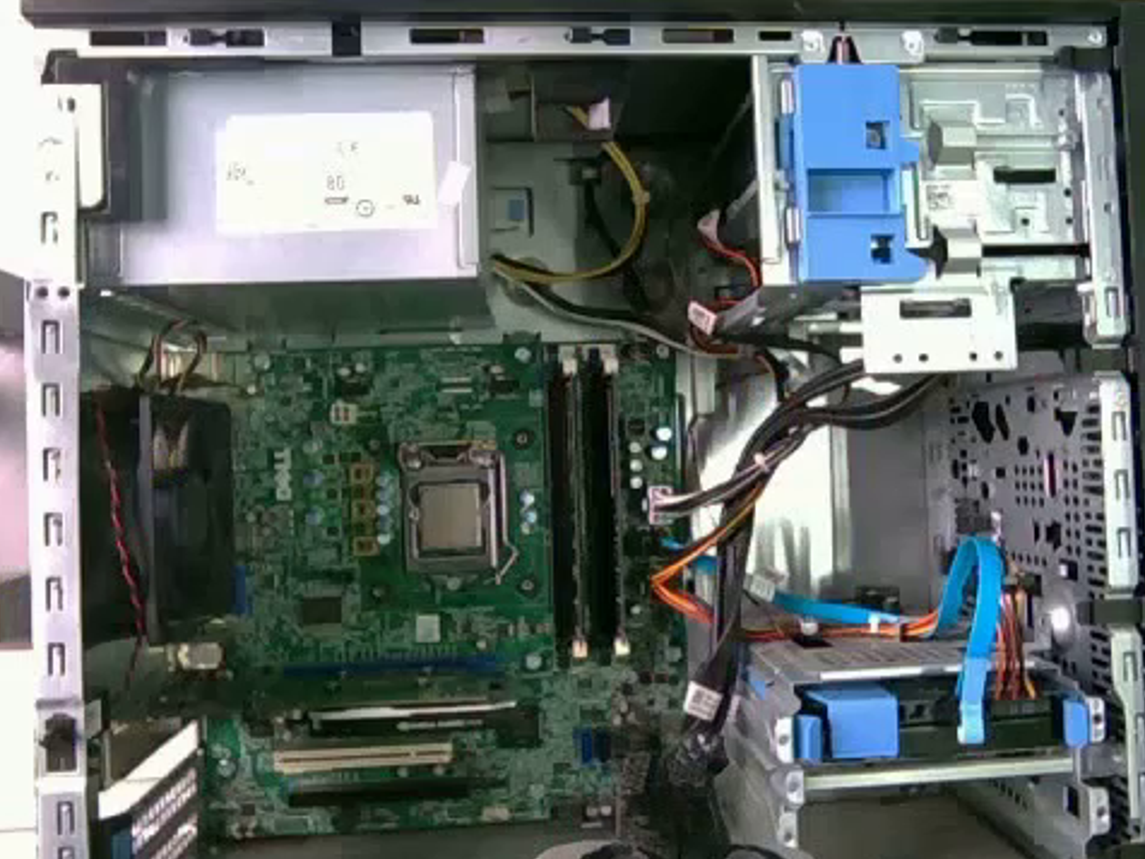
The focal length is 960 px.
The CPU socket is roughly 2.0 in across.
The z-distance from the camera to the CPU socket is 19.0 in.
